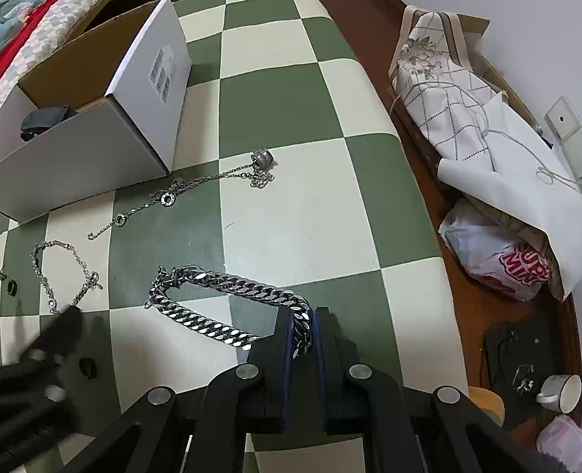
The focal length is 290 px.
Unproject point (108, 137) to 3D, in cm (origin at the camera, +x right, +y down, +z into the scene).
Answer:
(-9.4, -5.1, 11.9)

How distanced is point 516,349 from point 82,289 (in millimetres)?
749

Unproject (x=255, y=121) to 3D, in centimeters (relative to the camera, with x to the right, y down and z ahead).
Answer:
(-2.3, -7.3, 17.2)

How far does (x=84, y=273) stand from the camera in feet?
0.484

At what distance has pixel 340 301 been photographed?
132 mm

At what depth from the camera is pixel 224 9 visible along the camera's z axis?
24.1 cm

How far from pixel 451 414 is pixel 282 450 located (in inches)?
3.70

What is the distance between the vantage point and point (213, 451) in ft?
0.147

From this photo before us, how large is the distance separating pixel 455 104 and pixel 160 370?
621 mm

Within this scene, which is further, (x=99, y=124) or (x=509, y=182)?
(x=509, y=182)

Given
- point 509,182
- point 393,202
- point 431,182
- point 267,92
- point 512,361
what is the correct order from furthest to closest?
point 431,182 → point 512,361 → point 509,182 → point 267,92 → point 393,202

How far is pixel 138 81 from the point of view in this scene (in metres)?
0.117

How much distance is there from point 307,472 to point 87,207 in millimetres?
212

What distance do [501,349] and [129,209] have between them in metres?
0.696

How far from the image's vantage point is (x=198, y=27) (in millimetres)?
230

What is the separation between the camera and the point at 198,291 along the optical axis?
13.9 centimetres

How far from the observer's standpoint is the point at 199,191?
0.158 m

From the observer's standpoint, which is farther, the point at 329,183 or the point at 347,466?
the point at 329,183

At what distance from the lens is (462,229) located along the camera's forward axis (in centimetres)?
50.9

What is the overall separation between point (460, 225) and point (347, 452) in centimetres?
53.7

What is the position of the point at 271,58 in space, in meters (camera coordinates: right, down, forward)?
(-0.017, -0.141, 0.196)

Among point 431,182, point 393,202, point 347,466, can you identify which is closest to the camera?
point 347,466

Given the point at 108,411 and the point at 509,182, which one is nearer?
the point at 108,411
